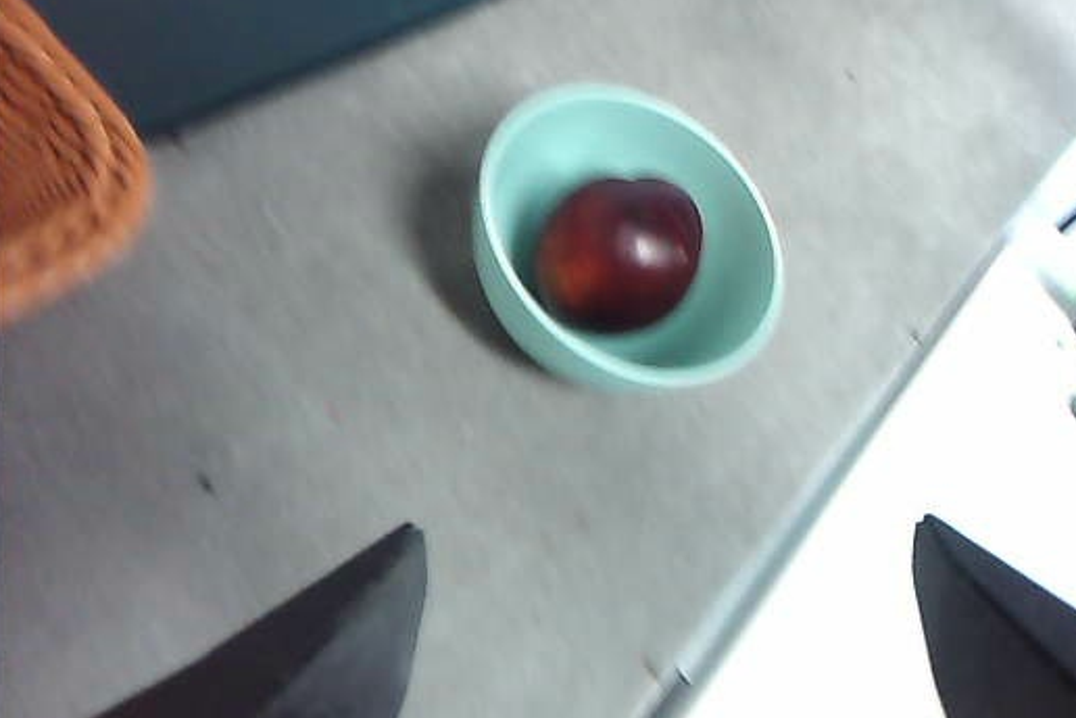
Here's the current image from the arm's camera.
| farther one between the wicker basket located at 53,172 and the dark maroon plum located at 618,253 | The dark maroon plum |
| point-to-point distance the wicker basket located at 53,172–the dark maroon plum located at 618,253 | 168 mm |
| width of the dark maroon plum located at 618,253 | 61 mm |
